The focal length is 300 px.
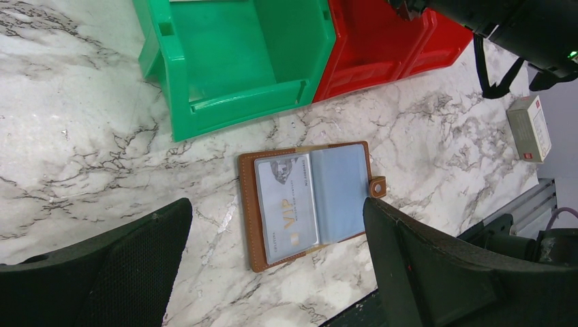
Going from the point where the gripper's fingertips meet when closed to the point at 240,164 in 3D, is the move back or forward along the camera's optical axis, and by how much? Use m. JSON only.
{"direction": "forward", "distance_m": 0.103}

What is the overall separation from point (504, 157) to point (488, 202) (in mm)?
102

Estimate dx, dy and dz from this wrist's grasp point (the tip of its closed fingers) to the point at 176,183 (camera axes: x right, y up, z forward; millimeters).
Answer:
(-82, 6, 79)

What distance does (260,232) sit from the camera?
0.260 meters

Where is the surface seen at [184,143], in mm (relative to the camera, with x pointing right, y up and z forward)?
(-84, 19, 231)

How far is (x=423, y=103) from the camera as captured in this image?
15.74 inches

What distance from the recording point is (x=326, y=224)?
0.962 ft

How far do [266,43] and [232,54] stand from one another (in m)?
0.035

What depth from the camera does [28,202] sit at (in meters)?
0.180

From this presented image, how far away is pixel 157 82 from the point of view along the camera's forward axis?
220 mm

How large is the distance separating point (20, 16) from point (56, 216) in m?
0.125

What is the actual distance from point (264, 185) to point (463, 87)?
0.378 metres

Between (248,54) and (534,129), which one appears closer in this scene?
(248,54)

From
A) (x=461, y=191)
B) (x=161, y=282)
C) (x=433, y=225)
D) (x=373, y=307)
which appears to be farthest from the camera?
(x=461, y=191)

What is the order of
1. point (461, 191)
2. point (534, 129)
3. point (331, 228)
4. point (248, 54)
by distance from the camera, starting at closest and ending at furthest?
point (248, 54) < point (331, 228) < point (461, 191) < point (534, 129)

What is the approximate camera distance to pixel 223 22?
246mm

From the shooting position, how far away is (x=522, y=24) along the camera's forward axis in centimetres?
16.7

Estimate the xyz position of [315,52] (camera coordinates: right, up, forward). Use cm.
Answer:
(1.8, 8.6, 21.9)

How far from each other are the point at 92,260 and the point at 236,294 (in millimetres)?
200

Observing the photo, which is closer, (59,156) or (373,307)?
(59,156)

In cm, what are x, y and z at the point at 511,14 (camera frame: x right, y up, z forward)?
(12.7, 8.8, 16.9)

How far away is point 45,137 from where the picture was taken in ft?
0.606

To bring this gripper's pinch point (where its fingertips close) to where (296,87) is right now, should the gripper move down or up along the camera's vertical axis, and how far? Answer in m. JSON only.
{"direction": "up", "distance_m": 0.082}

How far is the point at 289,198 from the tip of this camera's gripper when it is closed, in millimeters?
125

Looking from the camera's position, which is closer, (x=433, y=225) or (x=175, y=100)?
(x=175, y=100)

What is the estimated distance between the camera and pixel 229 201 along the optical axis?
251 mm

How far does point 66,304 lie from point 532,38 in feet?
0.785
